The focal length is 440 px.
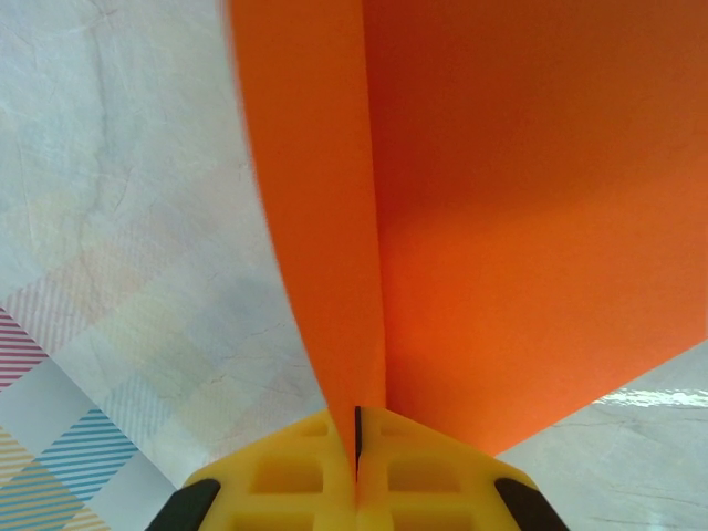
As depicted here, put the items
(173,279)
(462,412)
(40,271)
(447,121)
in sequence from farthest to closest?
(40,271) → (173,279) → (462,412) → (447,121)

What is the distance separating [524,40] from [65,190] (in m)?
0.234

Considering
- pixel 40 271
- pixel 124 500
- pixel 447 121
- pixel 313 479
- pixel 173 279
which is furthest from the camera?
pixel 124 500

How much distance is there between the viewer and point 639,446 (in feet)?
0.425

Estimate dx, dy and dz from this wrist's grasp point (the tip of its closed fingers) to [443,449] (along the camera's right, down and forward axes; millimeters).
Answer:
(14, -5, -22)

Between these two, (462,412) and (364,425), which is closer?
(364,425)

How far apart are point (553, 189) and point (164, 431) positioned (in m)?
0.441

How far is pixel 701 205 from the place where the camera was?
0.085 m

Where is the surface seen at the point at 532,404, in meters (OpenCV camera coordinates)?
(0.058, 0.043, 0.136)

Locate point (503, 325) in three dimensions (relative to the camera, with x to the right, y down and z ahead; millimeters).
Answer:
(44, 17, 123)

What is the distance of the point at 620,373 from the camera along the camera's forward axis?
4.61 inches

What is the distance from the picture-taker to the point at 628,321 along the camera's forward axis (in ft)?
0.350

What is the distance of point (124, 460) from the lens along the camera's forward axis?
571 mm

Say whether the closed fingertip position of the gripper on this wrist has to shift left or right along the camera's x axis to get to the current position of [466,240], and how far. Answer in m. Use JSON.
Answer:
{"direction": "right", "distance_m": 0.029}

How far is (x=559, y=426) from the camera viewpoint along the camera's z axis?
0.468ft

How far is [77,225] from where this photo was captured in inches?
9.69

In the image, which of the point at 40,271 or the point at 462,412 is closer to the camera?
the point at 462,412

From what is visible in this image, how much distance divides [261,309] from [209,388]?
124 mm

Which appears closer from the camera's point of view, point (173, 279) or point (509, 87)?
point (509, 87)

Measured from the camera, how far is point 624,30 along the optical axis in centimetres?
7.6

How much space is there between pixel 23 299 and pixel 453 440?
468 millimetres

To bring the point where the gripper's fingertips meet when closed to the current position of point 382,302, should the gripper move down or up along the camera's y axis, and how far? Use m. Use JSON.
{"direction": "up", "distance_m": 0.024}

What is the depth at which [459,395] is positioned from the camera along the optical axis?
5.71 inches

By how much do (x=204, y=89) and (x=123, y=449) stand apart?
585mm

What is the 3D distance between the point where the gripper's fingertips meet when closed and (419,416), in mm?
71

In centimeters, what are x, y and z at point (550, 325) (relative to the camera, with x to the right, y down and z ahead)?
(5.5, 1.6, 11.7)
